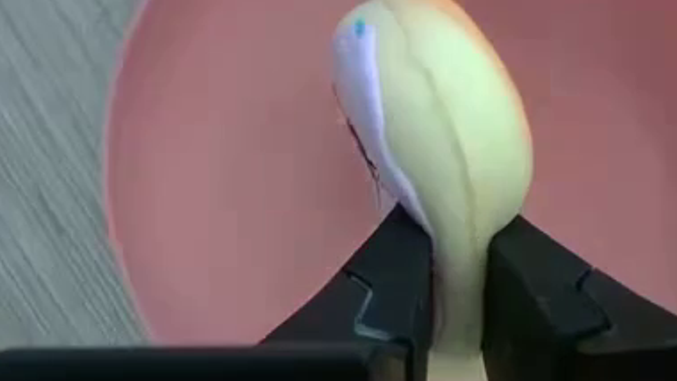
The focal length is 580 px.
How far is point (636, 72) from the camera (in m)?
0.157
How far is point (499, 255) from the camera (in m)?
0.080
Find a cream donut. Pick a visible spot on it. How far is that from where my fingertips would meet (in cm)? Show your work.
Where the fingertips would meet: pixel (460, 228), depth ≈ 10.9 cm
Cream donut: pixel (435, 141), depth ≈ 8.7 cm
Ahead = object depth - fingertip depth = 8.7 - 10.9 = -2.2 cm
Right of the fingertips ≈ -0.6 cm
Down from the fingertips ≈ -1.7 cm
Distance = √(ahead² + right² + down²) = √((-2.2)² + (-0.6)² + (-1.7)²) = 2.8 cm
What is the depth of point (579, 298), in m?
0.066
